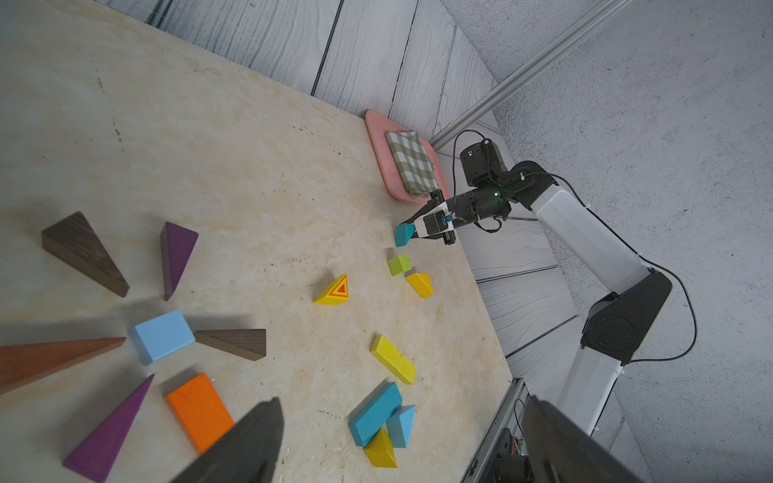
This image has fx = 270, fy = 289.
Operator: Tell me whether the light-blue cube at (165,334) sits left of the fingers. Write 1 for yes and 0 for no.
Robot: 1
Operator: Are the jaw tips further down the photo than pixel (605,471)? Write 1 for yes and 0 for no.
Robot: 0
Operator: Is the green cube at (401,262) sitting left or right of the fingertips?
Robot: Right
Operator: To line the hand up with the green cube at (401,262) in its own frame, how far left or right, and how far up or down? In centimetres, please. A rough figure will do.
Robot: 1 centimetre right, then 15 centimetres down
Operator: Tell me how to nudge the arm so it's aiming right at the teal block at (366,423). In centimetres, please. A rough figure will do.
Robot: 4 centimetres left, then 25 centimetres down
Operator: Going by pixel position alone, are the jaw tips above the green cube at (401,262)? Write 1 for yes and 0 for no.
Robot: 0
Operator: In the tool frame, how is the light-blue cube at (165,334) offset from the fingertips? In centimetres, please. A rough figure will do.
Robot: 18 centimetres left, then 6 centimetres down, then 10 centimetres forward
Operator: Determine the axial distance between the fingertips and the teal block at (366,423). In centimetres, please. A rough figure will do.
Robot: Approx. 16 centimetres
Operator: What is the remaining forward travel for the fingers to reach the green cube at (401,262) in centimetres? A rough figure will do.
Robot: Approx. 37 centimetres
